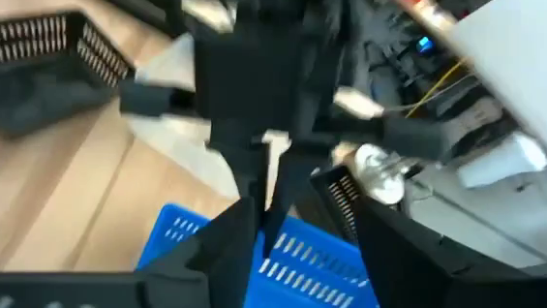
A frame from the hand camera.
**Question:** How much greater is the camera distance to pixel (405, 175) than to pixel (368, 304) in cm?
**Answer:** 46.6 cm

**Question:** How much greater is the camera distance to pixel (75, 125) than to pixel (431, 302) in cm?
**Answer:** 28.8 cm

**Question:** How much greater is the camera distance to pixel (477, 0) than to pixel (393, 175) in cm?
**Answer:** 215.9 cm

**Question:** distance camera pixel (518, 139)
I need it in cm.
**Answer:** 262.5 cm

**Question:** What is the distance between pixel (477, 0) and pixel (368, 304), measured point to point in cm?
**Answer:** 337.4 cm

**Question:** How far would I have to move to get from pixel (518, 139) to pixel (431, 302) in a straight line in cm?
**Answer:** 328.4 cm

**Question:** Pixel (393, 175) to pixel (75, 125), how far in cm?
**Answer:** 49.8 cm

